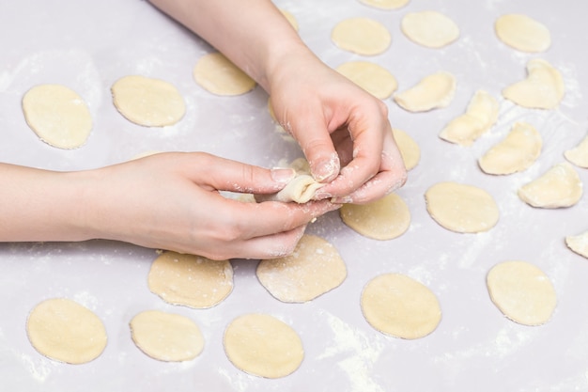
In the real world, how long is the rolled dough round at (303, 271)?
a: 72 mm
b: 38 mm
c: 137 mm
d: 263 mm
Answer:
a
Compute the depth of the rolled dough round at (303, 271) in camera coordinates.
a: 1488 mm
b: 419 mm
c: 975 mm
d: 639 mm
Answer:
c
